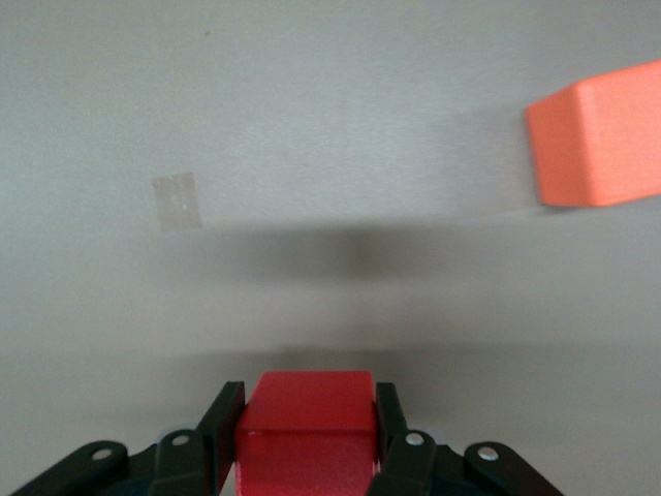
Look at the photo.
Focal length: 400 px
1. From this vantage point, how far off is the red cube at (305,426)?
13.3 cm
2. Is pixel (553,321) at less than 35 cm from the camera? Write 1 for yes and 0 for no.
1
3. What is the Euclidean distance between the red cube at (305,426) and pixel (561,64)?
19.9 cm
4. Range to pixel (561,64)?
19.1 cm
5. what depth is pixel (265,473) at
13.3 cm
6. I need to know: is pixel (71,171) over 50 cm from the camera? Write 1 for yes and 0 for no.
0
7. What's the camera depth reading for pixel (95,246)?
21.7 cm
